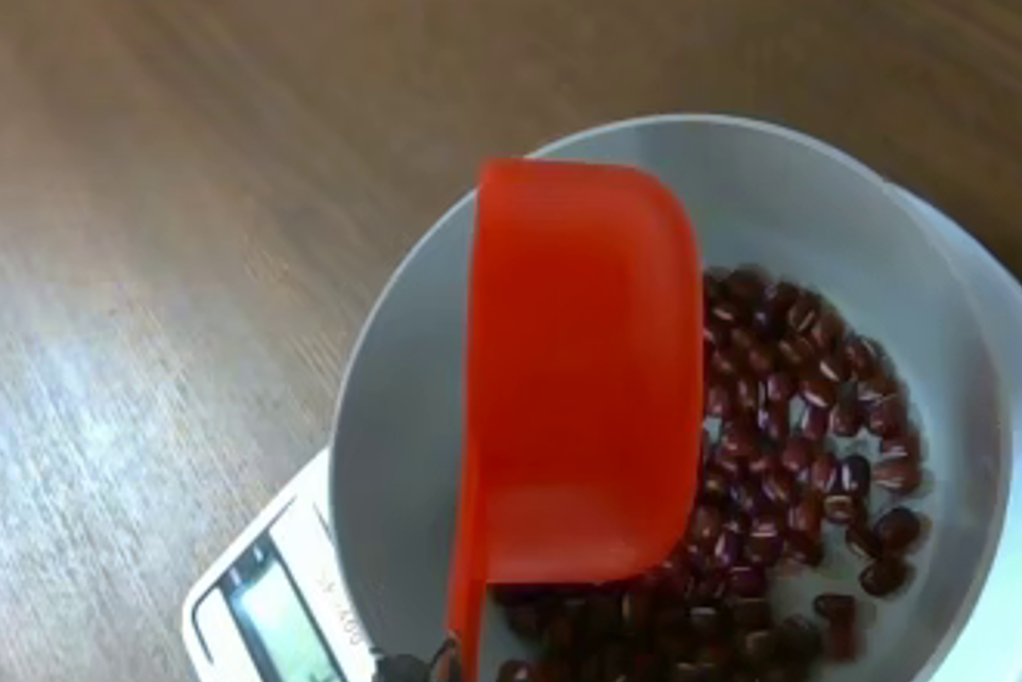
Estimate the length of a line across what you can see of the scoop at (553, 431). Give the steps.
Physical span ≈ 2.7 cm
Opposite edges: (466, 425), (697, 442)
Apparent span = √((697 - 466)² + (442 - 425)²) = 232 px
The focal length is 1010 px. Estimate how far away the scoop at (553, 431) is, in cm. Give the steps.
Depth = focal length × physical span / apparent span = 1010 × 2.7 / 232 = 11.8 cm
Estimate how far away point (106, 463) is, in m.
0.350
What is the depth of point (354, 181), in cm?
33.7
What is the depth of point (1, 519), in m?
0.366
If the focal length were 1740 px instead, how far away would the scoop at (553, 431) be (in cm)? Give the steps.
Depth = focal length × physical span / apparent span = 1740 × 2.7 / 232 = 20.2 cm
